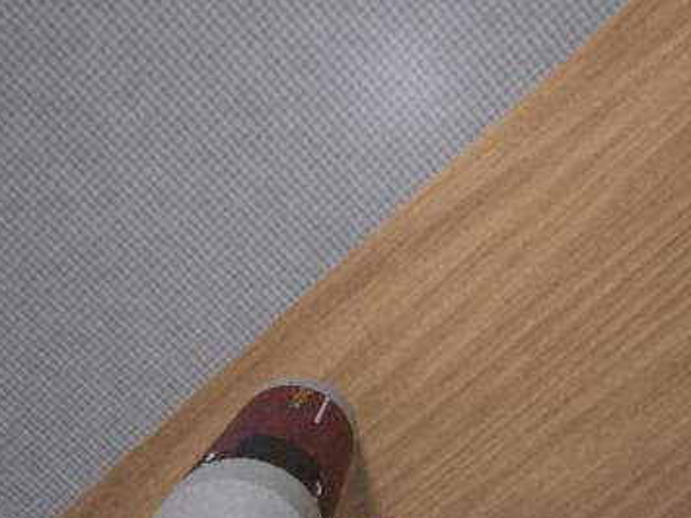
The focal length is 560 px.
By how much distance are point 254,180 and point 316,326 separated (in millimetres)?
969

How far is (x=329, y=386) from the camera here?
33.1 centimetres

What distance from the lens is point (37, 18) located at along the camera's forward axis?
128.3cm

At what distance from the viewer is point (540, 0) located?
1098 mm

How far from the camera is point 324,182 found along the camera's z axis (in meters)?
1.234

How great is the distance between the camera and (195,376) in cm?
135.9

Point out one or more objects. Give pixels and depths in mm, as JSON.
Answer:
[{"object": "bottle", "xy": [252, 515], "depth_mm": 217}]

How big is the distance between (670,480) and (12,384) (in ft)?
4.898

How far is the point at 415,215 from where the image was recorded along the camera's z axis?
308 millimetres

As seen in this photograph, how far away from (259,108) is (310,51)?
0.157m

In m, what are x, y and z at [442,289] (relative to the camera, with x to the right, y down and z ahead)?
(0.056, 0.017, 0.312)

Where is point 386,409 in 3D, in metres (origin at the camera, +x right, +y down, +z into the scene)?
(0.025, 0.091, 0.330)

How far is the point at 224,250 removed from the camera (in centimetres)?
129.7

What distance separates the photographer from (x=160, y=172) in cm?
129.2
